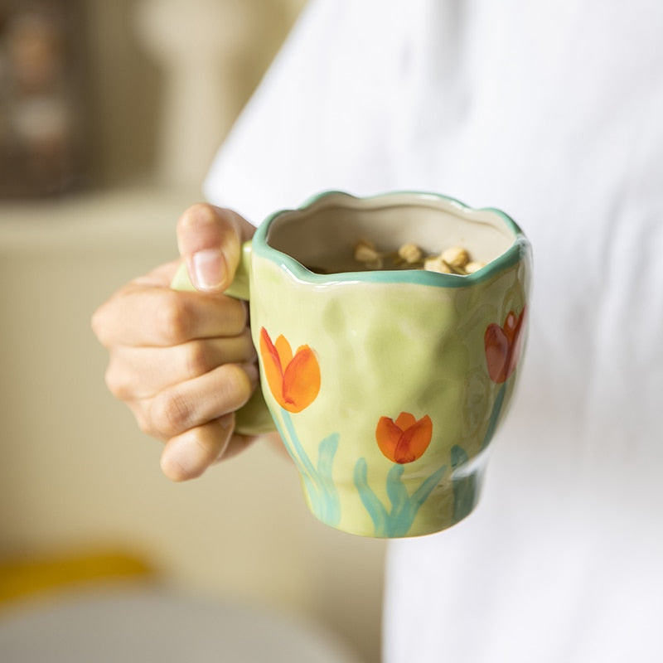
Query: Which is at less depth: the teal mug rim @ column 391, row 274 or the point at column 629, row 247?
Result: the teal mug rim @ column 391, row 274
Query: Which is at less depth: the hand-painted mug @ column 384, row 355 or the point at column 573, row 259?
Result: the hand-painted mug @ column 384, row 355
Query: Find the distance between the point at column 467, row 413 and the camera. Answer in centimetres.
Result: 44.0 centimetres
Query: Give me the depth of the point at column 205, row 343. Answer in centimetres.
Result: 50.8 centimetres
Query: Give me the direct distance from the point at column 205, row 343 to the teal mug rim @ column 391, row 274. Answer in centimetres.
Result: 11.7 centimetres
